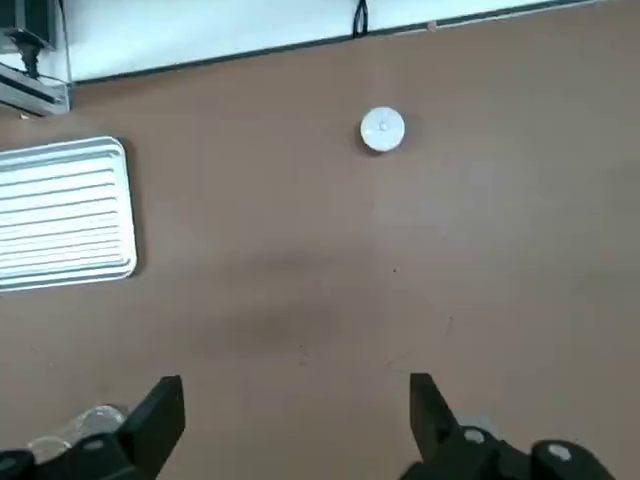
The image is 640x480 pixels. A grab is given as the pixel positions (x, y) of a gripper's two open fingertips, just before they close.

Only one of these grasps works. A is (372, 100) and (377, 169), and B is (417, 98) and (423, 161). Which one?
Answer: A

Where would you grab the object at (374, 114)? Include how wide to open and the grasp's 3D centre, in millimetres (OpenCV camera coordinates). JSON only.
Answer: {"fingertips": [[353, 131], [410, 137]], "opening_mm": 71, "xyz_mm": [76, -135, 486]}

